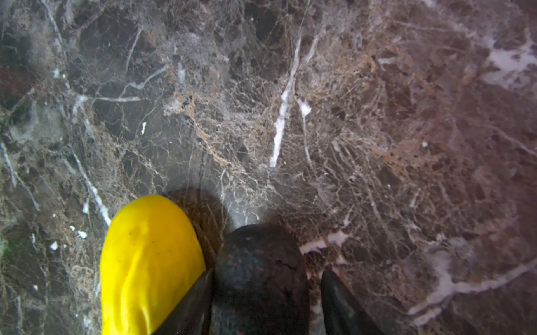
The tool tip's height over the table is 2.5 cm.
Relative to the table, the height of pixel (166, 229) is 2.8 cm.
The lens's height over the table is 12.1 cm.
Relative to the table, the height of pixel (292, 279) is 3.3 cm.
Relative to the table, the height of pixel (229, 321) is 4.2 cm.
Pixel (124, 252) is 4.3 cm above the table.
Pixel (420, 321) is 0.0 cm above the table.
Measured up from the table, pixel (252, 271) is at 4.0 cm.
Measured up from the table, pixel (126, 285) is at 4.7 cm.
